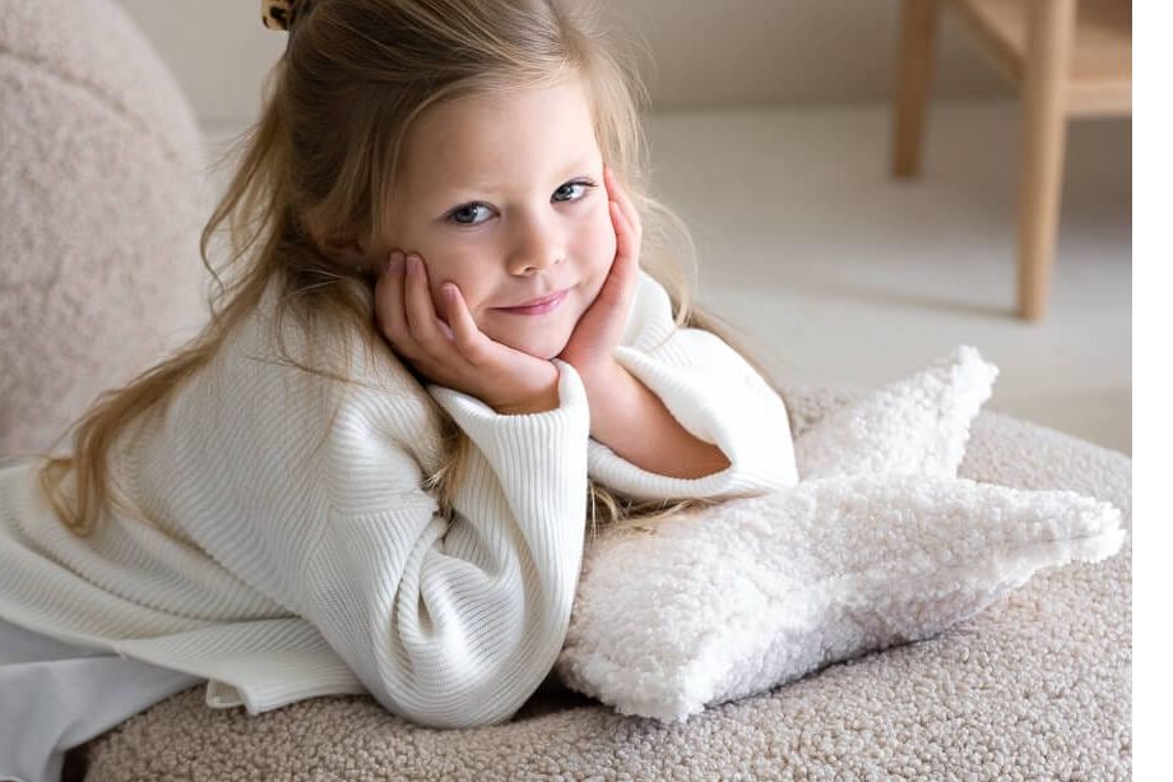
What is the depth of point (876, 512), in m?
2.118
